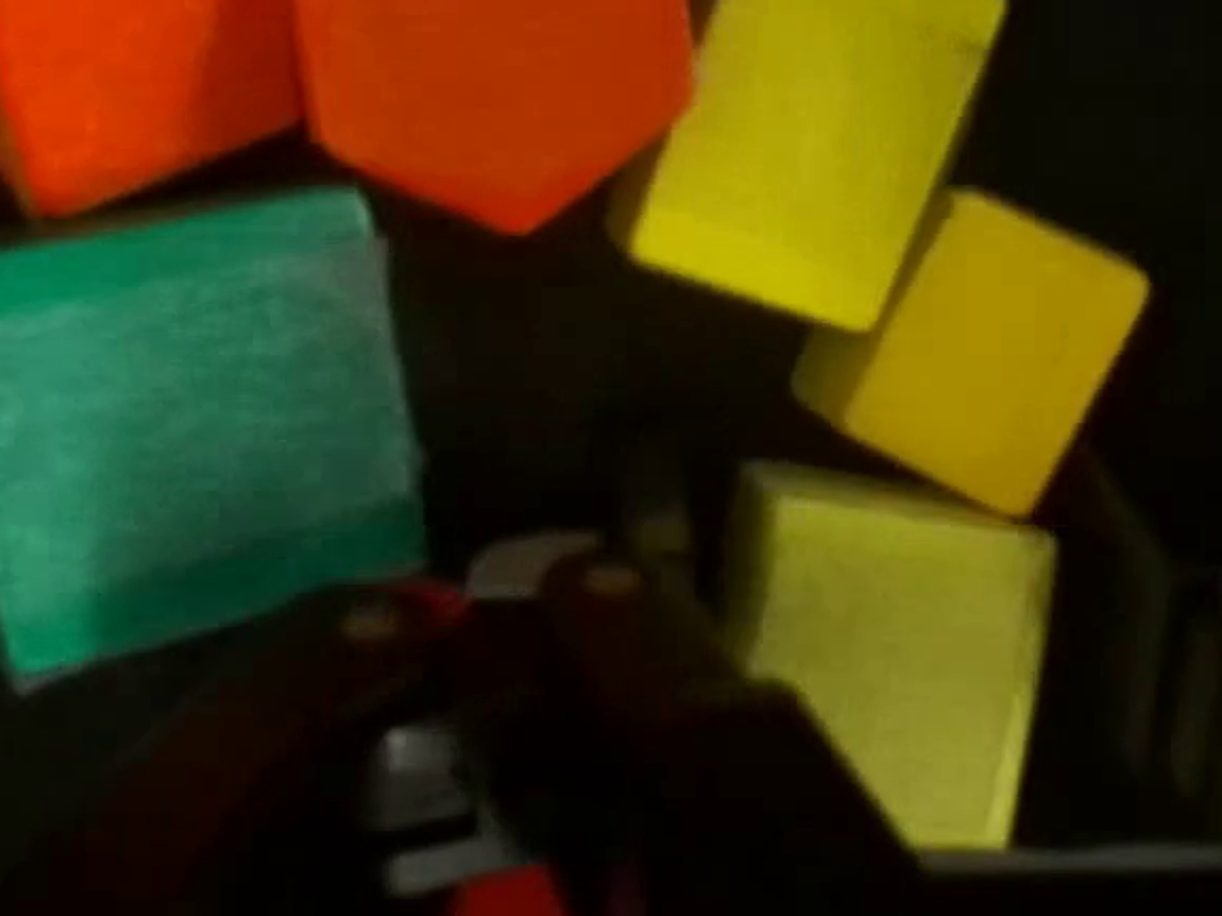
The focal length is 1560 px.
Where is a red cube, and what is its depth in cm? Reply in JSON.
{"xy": [115, 11], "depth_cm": 12.7}
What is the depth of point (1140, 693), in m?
0.140
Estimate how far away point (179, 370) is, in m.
0.138
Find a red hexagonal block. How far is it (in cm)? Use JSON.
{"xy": [498, 11], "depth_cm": 13.2}
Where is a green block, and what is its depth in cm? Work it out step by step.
Position in the image: (179, 436)
Edges: (129, 219), (211, 630)
Size in pixels = √((211 - 129)² + (630 - 219)²) = 419 px
Physical size ≈ 3.8 cm
Distance from the camera = focal length × physical size / size in pixels = 1560 × 3.8 / 419 = 14.1 cm
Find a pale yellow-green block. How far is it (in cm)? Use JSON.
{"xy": [900, 670], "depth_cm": 15.7}
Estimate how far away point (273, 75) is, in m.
0.137
